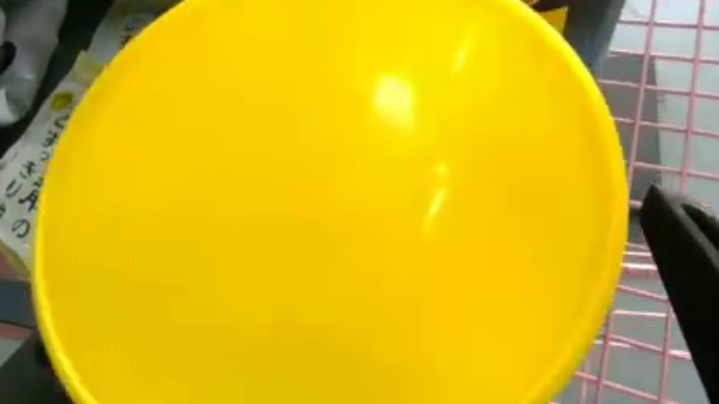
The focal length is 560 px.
- From the camera's point of view, is the surface at <24, 76> or the surface at <596, 14> farther away?
- The surface at <24, 76>
- From the camera's point of view, is the surface at <35, 7> or the surface at <639, 370> farther away?
- The surface at <639, 370>
- Is the surface at <69, 73> out past 950 mm from the camera? Reply YES or NO.
- NO
